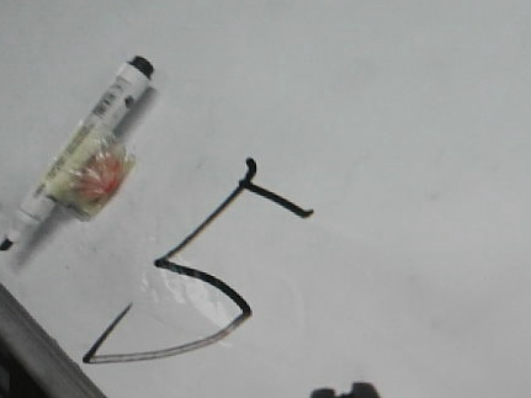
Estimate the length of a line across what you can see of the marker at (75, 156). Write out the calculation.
Real span ~ 12.9 cm
Opposite edges: (7, 249), (146, 61)
Span in the image = sqrt((146 - 7)**2 + (249 - 61)**2) = 234 px
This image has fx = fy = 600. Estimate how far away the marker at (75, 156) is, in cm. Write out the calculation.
Distance = focal length * real span / span in the image = 600 * 12.9 / 234 = 33.1 cm
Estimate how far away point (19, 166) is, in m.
0.369
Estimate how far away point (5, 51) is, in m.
0.403
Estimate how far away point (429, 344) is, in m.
0.268
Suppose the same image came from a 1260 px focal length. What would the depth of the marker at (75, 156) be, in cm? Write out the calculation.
Distance = focal length * real span / span in the image = 1260 * 12.9 / 234 = 69.5 cm
